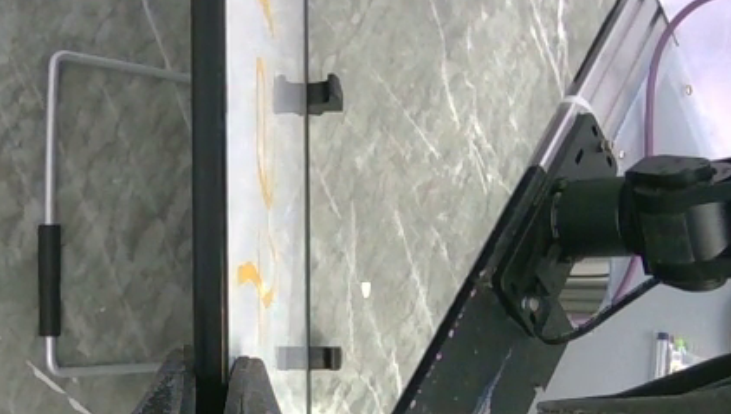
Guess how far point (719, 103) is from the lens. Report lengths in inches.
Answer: 33.7in
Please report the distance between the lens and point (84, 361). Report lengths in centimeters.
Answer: 33.9cm
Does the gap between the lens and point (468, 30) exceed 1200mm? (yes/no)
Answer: No
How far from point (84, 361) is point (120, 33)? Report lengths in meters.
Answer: 0.163m
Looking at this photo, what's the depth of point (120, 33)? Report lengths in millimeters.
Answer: 370mm
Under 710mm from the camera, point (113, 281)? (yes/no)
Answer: Yes
